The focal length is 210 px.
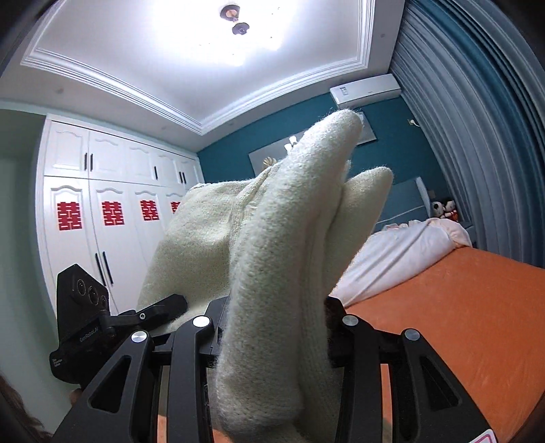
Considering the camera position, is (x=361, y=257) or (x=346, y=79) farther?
(x=346, y=79)

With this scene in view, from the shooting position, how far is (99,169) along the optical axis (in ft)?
3.897

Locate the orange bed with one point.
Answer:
[460,323]

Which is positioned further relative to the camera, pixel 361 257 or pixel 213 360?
pixel 361 257

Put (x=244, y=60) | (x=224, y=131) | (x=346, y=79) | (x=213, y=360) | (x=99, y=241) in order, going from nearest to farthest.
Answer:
(x=213, y=360)
(x=99, y=241)
(x=244, y=60)
(x=346, y=79)
(x=224, y=131)

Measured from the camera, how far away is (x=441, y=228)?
1.209 meters

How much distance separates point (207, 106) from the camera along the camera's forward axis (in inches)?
83.88

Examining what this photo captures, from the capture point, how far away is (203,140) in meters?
2.492

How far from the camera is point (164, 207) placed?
1833 mm

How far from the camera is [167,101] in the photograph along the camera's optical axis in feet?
5.824

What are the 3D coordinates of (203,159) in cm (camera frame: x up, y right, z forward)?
(96.2, -94.0, 266.4)

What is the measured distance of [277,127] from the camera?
2.370 m

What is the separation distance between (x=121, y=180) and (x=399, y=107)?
3.067 m

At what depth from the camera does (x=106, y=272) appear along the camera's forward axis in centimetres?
105.8

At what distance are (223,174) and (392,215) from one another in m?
2.014

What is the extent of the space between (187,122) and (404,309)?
2656mm

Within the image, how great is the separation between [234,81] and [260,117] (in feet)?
2.088

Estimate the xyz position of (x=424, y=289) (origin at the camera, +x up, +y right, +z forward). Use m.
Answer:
(-0.320, 0.821, 0.894)
